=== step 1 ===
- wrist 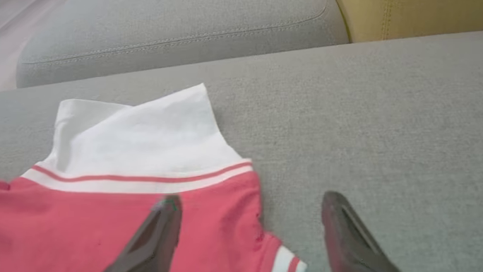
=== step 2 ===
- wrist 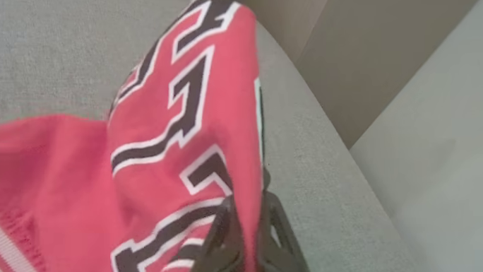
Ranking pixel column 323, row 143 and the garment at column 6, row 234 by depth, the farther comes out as pixel column 323, row 143.
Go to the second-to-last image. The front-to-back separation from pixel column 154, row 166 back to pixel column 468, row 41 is 4.3 inches.
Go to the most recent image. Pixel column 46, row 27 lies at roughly 10.0 inches from the camera.
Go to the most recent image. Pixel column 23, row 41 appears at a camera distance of 9.3 inches.
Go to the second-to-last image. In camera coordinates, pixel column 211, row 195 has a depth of 7.9 inches.
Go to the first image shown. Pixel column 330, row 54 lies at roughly 13.8 inches from the camera.
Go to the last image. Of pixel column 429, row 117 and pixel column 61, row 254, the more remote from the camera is pixel column 429, row 117.
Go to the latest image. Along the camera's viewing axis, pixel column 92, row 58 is 9.7 inches out.
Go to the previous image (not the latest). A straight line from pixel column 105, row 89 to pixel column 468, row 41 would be 14.3 inches long.
